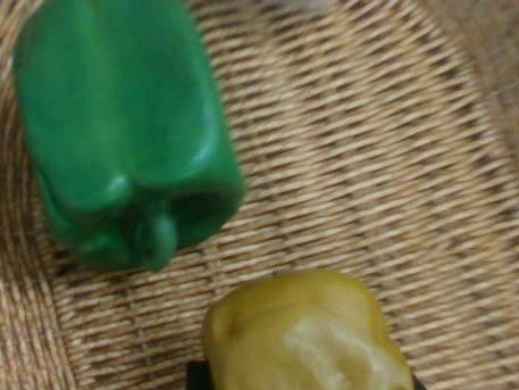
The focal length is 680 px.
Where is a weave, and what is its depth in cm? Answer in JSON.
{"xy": [386, 171], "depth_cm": 26.4}
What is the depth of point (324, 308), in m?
0.16
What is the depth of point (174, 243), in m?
0.23
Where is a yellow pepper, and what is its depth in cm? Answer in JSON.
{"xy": [312, 380], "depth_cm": 15.2}
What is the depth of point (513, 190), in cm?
25.7
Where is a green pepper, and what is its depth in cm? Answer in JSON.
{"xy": [124, 131], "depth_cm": 20.4}
